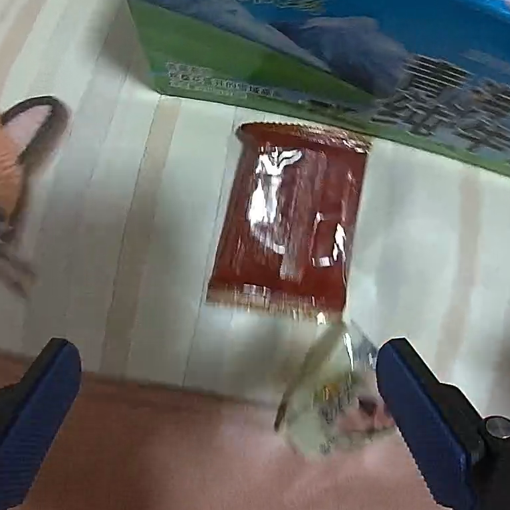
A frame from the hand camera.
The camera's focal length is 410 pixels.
**Question:** How wide should I open the fingers to get around the dark red flat packet (cm)? Number only.
**Answer:** 5.9

**Question:** Give me the range from the camera to the dark red flat packet. Measure in cm. Number only.
**Answer:** 18.5

**Question:** what length is the dark red flat packet
Measure in cm. Number only.
**Answer:** 8.7

